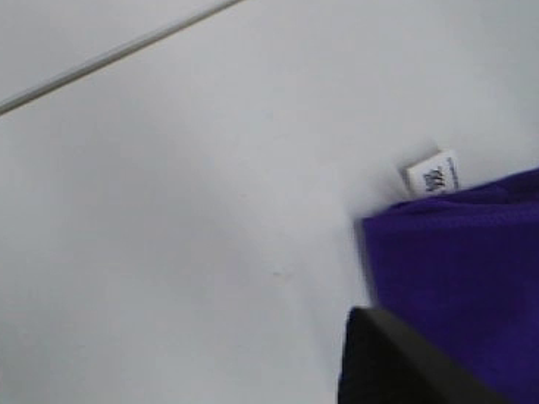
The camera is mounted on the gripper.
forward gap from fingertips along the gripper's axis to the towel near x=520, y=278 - 7.5 in.
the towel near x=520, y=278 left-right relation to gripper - Right.
